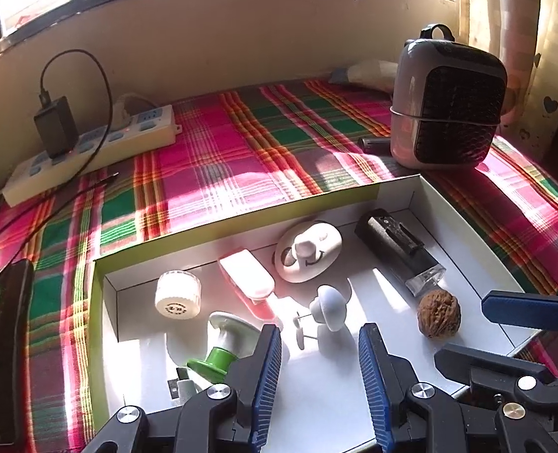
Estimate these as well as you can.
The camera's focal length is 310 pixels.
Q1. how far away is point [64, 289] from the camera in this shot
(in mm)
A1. 198 millimeters.

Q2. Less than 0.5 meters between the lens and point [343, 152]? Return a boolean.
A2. true

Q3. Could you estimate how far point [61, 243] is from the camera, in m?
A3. About 0.23 meters from the camera.

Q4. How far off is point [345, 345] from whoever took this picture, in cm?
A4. About 16 centimeters.

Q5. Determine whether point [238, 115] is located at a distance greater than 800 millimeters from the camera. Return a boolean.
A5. false

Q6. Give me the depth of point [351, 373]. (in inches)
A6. Its depth is about 6 inches.

